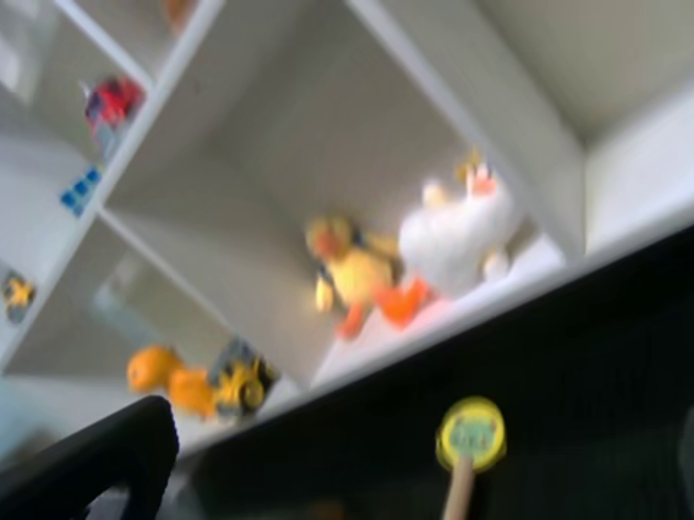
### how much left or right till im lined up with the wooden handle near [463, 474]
right: 4.2 cm

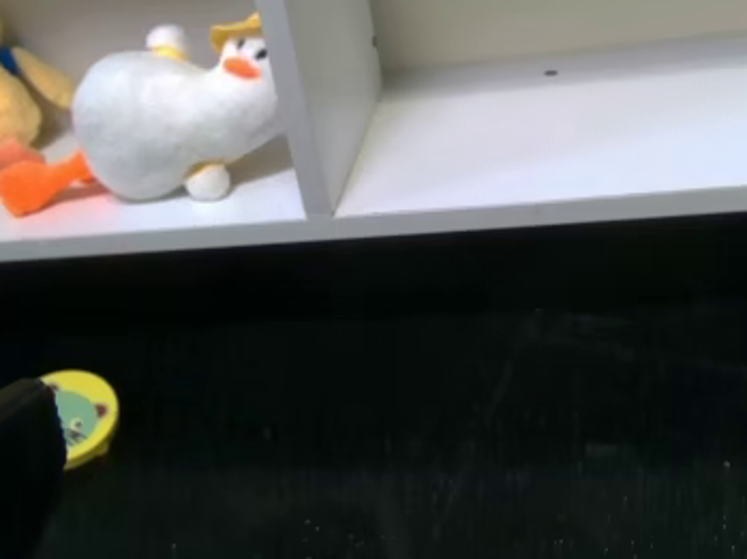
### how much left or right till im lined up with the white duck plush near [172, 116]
left: 11.4 cm

